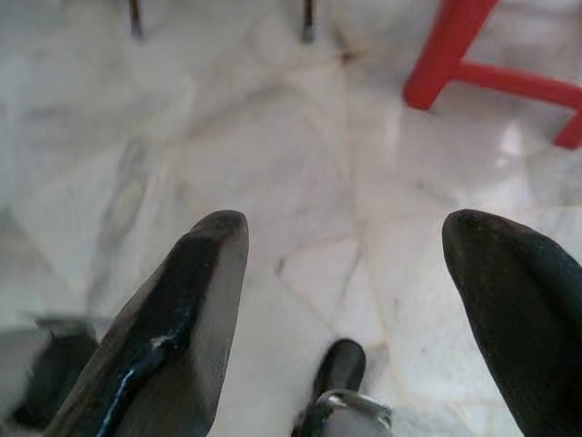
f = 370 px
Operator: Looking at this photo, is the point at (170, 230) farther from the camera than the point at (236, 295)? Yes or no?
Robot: yes
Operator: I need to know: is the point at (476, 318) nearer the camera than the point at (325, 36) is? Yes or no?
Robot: yes
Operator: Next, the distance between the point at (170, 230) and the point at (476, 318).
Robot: roughly 74.8cm
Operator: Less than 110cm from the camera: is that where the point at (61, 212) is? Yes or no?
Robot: yes
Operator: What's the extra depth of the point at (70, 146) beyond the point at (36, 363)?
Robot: roughly 57.4cm
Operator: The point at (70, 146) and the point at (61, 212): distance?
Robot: roughly 16.1cm
